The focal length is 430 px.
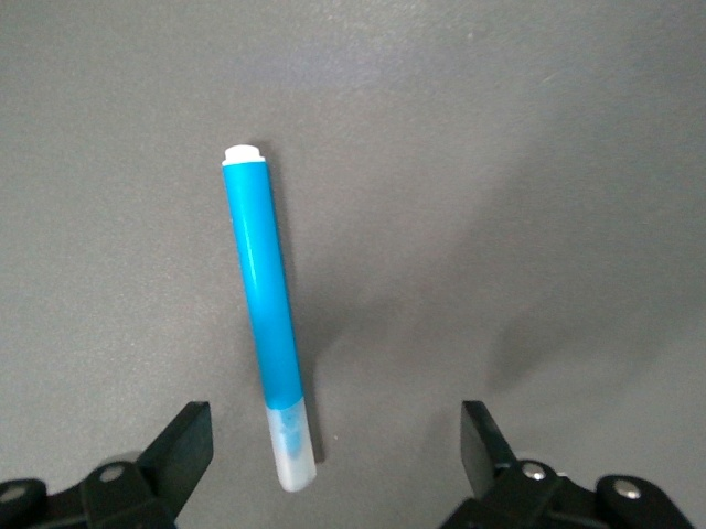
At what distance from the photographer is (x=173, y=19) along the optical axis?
15.0cm

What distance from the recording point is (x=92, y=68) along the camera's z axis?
15.3 cm

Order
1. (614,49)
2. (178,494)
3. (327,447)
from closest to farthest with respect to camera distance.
(178,494) < (614,49) < (327,447)

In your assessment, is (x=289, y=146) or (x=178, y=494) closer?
(x=178, y=494)

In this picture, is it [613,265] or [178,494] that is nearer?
[178,494]

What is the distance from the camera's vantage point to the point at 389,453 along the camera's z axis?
178 millimetres

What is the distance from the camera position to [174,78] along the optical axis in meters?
0.153

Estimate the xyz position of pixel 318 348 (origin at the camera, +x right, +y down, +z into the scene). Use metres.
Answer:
(-0.015, 0.033, 0.170)

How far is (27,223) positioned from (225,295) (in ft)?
0.265

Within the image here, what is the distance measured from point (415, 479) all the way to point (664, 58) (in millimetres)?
187

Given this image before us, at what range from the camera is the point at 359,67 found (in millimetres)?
152

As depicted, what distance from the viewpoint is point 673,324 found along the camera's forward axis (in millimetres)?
167

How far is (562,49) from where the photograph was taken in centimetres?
15.0

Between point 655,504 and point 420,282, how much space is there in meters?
0.095

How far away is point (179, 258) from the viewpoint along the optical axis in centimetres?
16.4

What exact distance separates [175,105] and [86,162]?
0.041 meters

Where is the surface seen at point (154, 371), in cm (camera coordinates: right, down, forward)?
(-8.2, 4.3, 17.2)

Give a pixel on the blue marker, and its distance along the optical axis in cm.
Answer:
(265, 314), 15.6 cm
